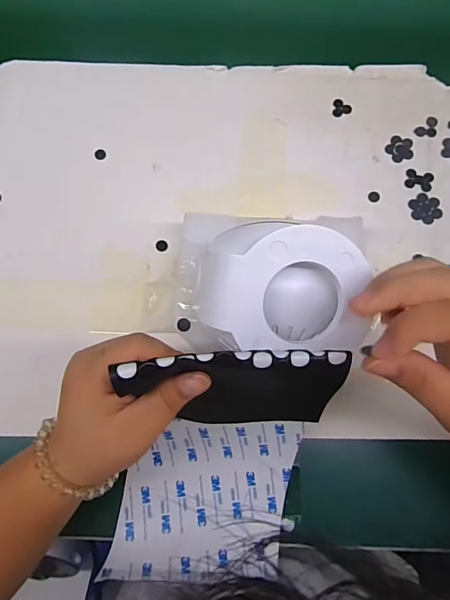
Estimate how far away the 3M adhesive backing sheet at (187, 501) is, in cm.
30.2
